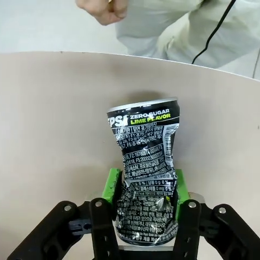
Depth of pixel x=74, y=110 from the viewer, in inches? ~6.2 inches
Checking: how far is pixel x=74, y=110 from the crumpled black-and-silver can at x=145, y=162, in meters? ~0.073 meters
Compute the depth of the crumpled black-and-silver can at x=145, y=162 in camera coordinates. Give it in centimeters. ~12.7 centimeters
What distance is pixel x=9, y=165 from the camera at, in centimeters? ~16.0 centimeters
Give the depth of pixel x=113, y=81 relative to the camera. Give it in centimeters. ~15.5 centimeters
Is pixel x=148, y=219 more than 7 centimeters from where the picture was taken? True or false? true
